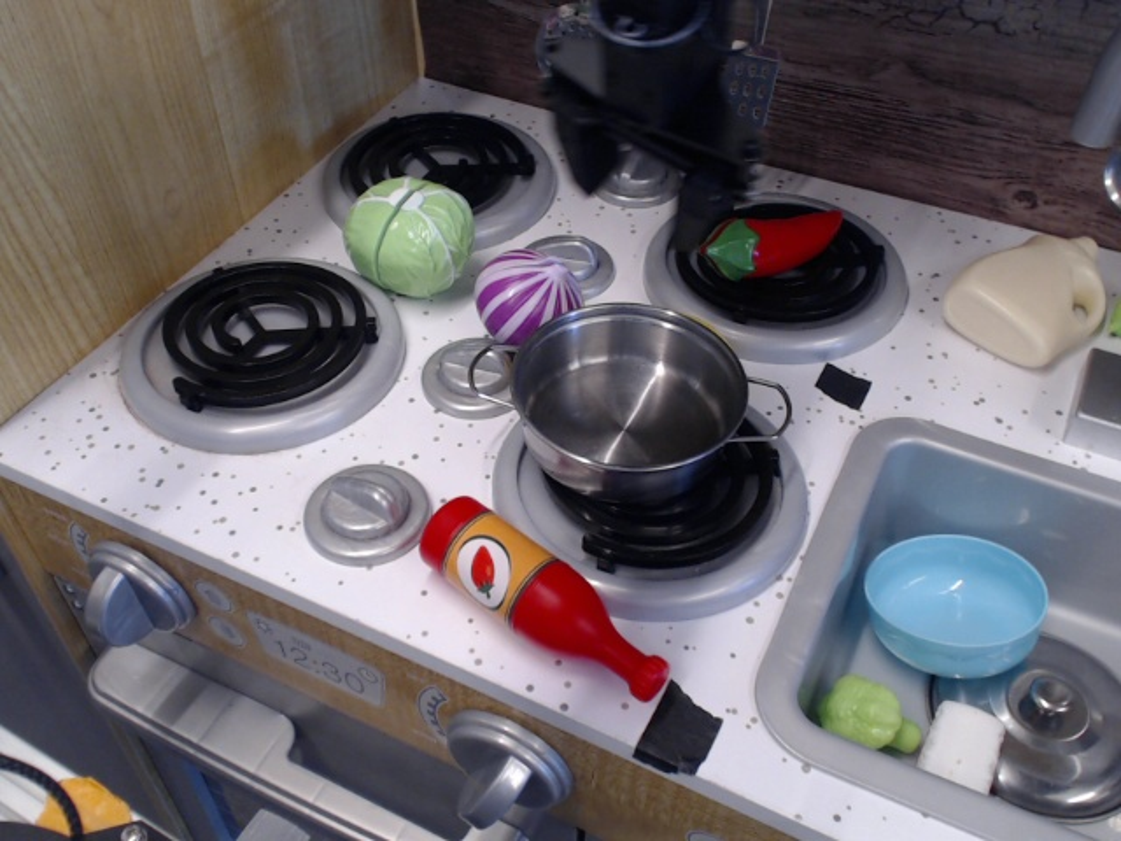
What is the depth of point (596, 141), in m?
0.456
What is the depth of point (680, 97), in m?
0.404
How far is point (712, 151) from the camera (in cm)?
40.1
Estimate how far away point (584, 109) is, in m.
0.435
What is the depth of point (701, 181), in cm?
41.1
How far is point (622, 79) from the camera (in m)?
0.397
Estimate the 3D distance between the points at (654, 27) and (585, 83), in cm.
5.8
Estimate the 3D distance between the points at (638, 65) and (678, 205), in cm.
6.5
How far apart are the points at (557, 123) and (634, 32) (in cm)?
8.1
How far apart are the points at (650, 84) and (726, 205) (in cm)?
7.9
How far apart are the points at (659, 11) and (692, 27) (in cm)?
1.5
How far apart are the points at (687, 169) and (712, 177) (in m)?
0.012
